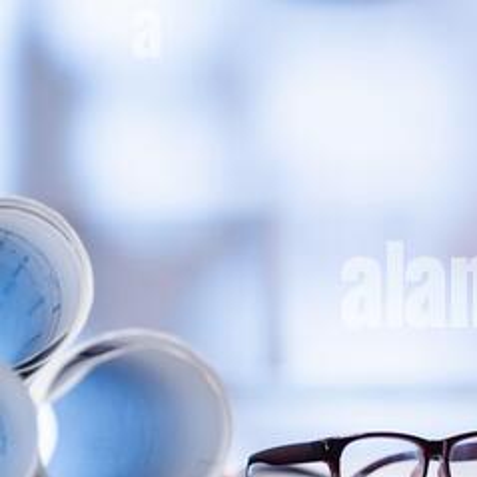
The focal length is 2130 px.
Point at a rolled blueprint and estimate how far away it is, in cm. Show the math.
Pixel: (128, 430)
Edges: (40, 460), (226, 398)
Span in pixels = √((226 − 40)² + (460 − 398)²) = 196 px
Real span ≈ 9.8 cm
Distance from the camera = focal length × real span / span in pixels = 2130 × 9.8 / 196 = 106.5 cm
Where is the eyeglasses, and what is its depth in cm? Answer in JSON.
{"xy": [408, 468], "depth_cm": 125.4}
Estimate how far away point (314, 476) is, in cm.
143.4
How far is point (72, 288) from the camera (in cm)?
109.5
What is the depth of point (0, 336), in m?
1.12
